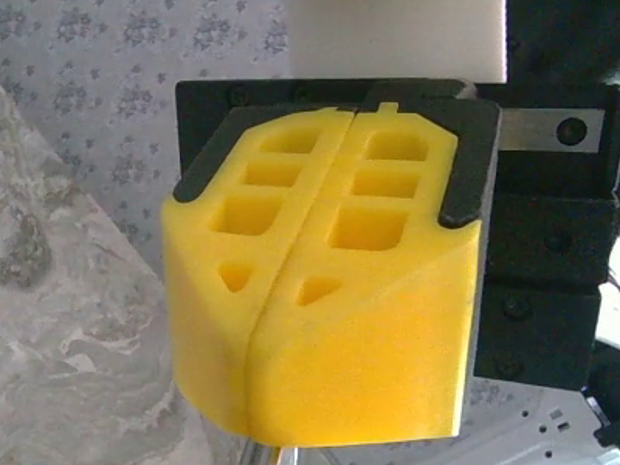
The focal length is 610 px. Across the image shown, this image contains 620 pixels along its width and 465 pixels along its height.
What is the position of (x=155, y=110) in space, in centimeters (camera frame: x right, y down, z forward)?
(-19.5, -15.2, 76.8)

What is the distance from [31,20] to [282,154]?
0.773 metres

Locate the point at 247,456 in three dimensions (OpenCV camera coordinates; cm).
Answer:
(-7.1, 25.3, 66.5)

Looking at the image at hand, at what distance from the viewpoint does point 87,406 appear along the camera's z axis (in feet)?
1.652

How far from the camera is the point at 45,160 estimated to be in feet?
2.270

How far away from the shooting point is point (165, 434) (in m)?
0.569

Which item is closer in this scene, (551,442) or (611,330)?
(611,330)

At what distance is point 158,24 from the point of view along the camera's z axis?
2.435ft

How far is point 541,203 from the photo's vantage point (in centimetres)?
13.8

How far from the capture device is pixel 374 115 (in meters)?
0.117

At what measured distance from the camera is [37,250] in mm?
577

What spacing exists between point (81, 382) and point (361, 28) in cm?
46.7

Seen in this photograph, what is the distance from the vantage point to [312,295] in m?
0.081

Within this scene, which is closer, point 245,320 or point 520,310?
point 245,320

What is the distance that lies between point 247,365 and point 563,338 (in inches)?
3.72

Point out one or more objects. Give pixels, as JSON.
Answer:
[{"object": "key", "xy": [285, 462]}]

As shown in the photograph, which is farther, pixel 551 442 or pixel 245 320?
pixel 551 442

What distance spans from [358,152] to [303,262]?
3.0 centimetres
